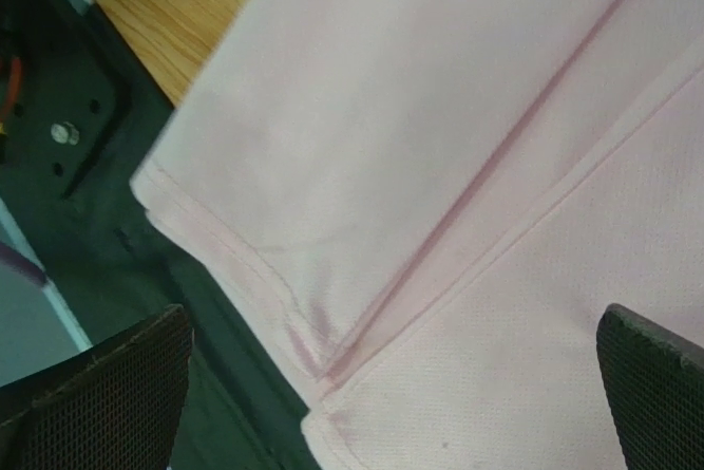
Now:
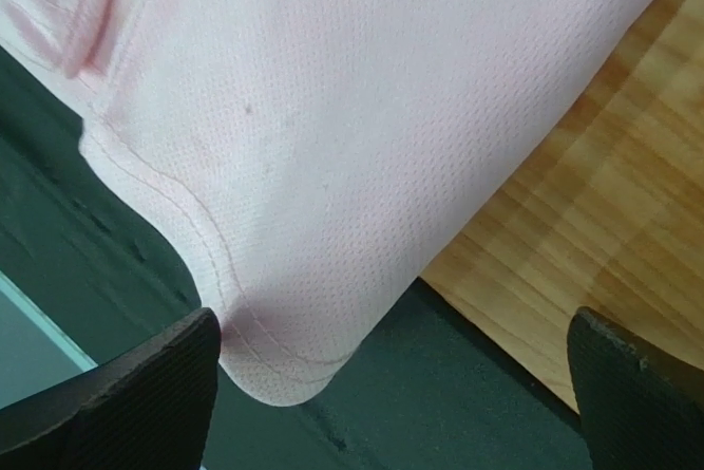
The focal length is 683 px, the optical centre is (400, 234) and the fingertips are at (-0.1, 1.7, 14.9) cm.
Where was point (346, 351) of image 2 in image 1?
out of view
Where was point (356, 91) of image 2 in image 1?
out of view
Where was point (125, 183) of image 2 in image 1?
[333, 464]
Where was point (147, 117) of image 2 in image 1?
[364, 425]
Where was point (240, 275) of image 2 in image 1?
out of view
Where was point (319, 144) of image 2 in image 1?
out of view
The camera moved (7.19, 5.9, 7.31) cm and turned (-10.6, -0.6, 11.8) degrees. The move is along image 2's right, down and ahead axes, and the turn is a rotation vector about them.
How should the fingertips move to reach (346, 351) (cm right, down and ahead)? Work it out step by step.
In image 1: out of view, so can't triangulate
Estimated depth ≈ 15.6 cm
Right of the camera = (x - centre x) · depth / focal length = (346 - 400) · 15.6 / 683 = -1.2 cm
Down from the camera = (y - centre y) · depth / focal length = (351 - 234) · 15.6 / 683 = 2.7 cm
Offset = (right, down, depth) - fingertips = (-1.2, 2.7, 15.6) - (-0.1, 1.7, 14.9) = (-1.1, 1.0, 0.7) cm
Between the fingers? maybe
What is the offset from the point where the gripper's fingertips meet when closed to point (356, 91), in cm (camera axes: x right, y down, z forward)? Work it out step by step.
In image 1: out of view, so can't triangulate
Estimated depth ≈ 14.9 cm
Right of the camera = (x - centre x) · depth / focal length = (356 - 400) · 14.9 / 683 = -1.0 cm
Down from the camera = (y - centre y) · depth / focal length = (91 - 234) · 14.9 / 683 = -3.1 cm
Offset = (right, down, depth) - fingertips = (-1.0, -3.1, 14.9) - (-0.1, 1.7, 14.9) = (-0.9, -4.8, 0.0) cm
Between the fingers? no
